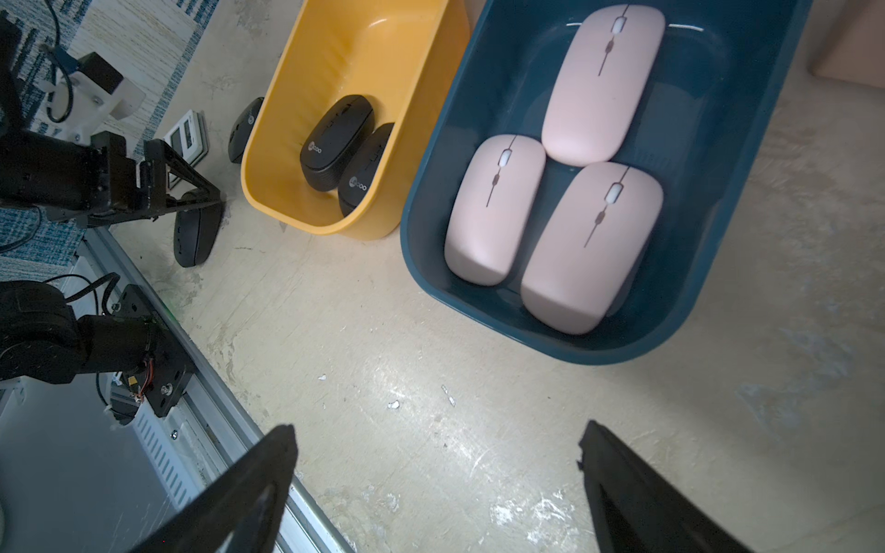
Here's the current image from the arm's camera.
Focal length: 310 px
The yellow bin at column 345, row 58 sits 34 cm from the camera.
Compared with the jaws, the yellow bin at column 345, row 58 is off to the left.
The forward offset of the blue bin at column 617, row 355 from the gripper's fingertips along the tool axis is 5 cm.
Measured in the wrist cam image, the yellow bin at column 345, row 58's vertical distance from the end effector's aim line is 13 cm up.
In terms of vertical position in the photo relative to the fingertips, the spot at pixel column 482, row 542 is further down.
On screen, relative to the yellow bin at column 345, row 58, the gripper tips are lower.
